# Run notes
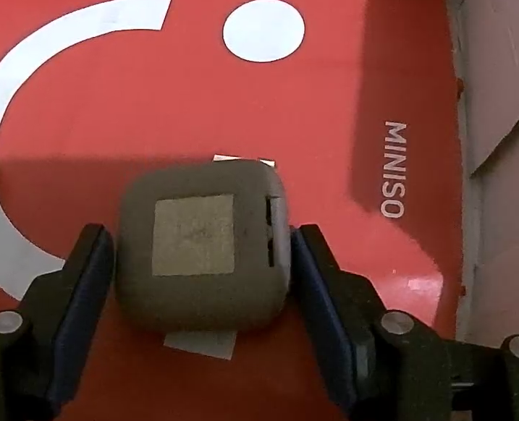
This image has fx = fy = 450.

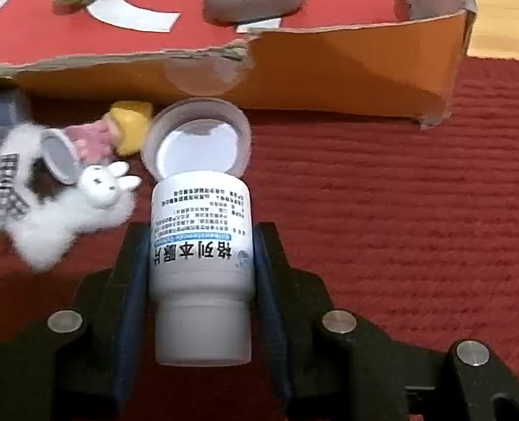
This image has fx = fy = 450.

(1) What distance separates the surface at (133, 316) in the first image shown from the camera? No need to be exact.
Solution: The camera is 5 inches from the surface at (133, 316) in the first image shown.
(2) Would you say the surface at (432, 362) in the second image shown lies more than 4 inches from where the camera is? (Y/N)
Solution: N
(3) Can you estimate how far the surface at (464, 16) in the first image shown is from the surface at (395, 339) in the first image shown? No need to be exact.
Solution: Around 5 inches.
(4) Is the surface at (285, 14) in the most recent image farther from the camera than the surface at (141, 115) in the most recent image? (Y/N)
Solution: Y
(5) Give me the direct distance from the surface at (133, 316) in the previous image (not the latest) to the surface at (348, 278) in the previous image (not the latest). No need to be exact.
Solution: They're about 2 inches apart.
